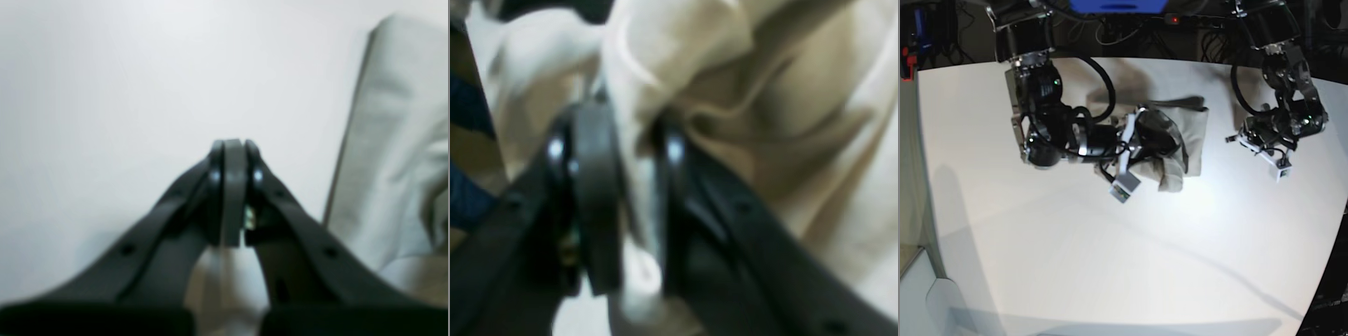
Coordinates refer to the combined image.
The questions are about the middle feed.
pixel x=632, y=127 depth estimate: 0.100 m
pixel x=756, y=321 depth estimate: 0.068 m
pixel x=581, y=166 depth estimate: 0.090 m
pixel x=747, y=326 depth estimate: 0.070 m
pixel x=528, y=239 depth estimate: 0.076 m
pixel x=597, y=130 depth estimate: 0.095 m
